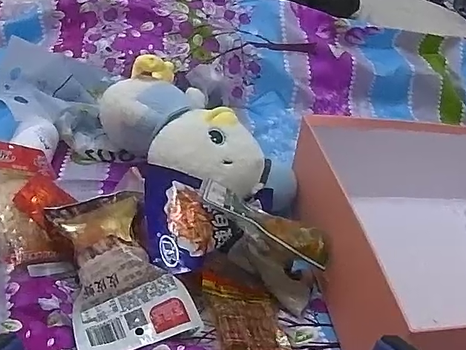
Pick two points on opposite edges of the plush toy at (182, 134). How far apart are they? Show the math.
Actual size: about 25.9 cm
Edges: (114, 83), (283, 211)
Apparent size = sqrt((283 - 114)^2 + (211 - 83)^2) = 212 px
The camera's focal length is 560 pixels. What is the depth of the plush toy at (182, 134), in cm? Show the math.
Distance = focal length * actual size / apparent size = 560 * 25.9 / 212 = 68.4 cm
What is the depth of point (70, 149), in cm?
73.1
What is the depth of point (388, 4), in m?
1.252
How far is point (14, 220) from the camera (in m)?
0.550
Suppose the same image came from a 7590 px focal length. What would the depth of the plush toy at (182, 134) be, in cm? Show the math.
Distance = focal length * actual size / apparent size = 7590 * 25.9 / 212 = 927.3 cm
